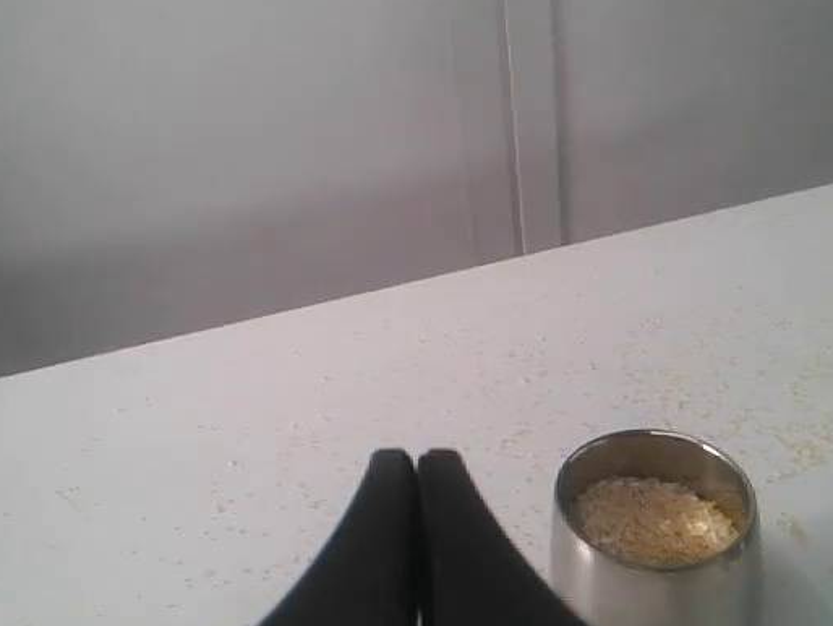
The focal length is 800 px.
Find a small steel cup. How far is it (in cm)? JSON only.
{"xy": [684, 621], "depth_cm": 25.8}
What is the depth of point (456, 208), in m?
1.026
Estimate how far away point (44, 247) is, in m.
0.943
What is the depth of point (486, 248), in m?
1.065
